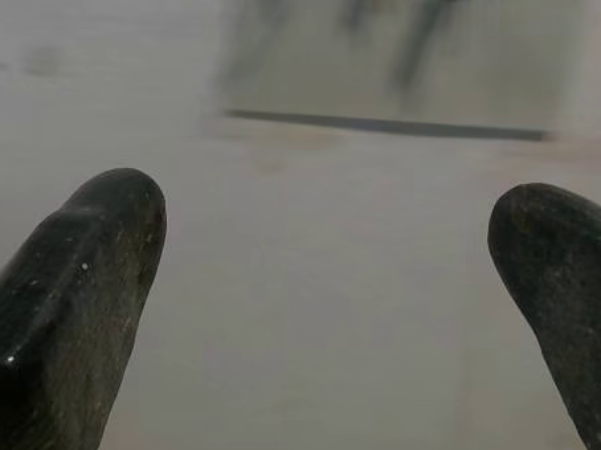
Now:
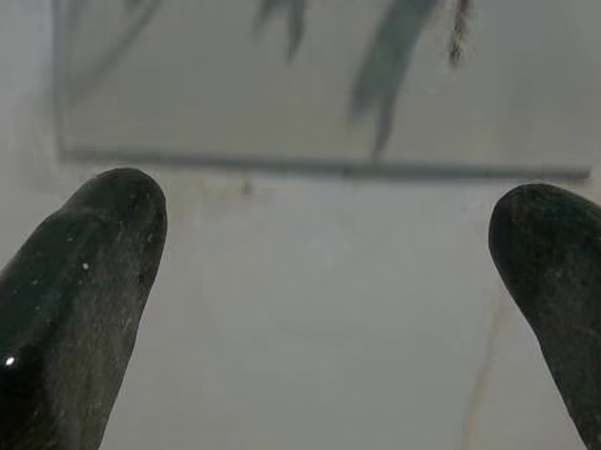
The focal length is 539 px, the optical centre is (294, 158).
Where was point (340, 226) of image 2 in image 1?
[382, 165]
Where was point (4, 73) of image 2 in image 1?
[194, 65]
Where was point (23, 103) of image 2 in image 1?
[201, 82]
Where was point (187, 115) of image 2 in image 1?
[292, 90]
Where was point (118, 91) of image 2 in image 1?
[255, 75]
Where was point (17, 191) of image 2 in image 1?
[192, 136]
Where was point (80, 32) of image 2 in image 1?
[237, 41]
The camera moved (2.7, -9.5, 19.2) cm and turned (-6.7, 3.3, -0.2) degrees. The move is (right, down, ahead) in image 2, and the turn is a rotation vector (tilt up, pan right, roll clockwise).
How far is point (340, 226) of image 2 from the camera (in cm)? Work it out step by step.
Match in image 1: (382, 165)
Lens distortion: small
Without the rotation = (382, 165) rotated by (6.7, -3.3, 0.2) degrees = (351, 102)
Disparity in y = 102 − 226 = -124 px
Pixels from centre = 102 − 158 = -56 px
Depth = (focal length × move down − pixels from centre × move ahead) / disparity = (539 × (-9.5) − (-56) × 19.2) / (-124) = (-5120.5 − (-1075.2)) / (-124) = -4045.3 / (-124) = 32.6 cm
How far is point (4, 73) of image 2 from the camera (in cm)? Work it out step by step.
Match in image 1: (194, 65)
Lens distortion: small
Without the rotation = (194, 65) rotated by (6.7, -3.3, 0.2) degrees = (159, -4)
Disparity in x = 159 − 4 = 155 px
Pixels from centre = 159 − 294 = -135 px
Depth = (focal length × move right − pixels from centre × move ahead) / disparity = (539 × 2.7 − (-135) × 19.2) / 155 = (1455.3 − (-2592)) / 155 = 4047.3 / 155 = 26.1 cm
